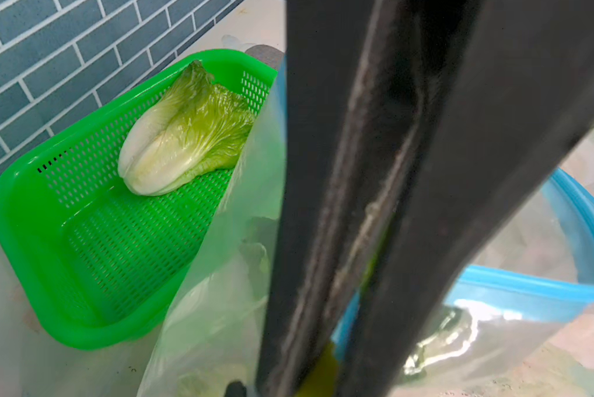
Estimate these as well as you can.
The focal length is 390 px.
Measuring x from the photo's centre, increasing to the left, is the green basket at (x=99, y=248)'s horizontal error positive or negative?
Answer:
positive
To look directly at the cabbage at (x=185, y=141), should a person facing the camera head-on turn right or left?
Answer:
right
